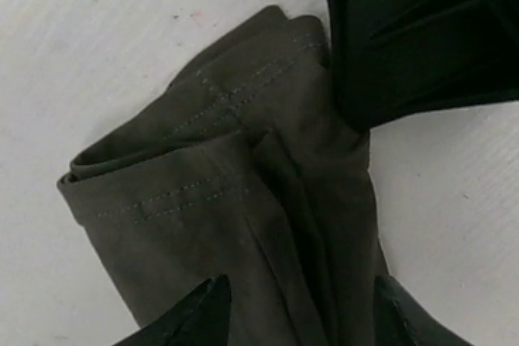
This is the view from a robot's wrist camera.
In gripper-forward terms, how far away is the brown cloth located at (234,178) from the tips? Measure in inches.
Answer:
1.2 in
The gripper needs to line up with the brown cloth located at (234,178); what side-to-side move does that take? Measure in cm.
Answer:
Left by 2.0 cm
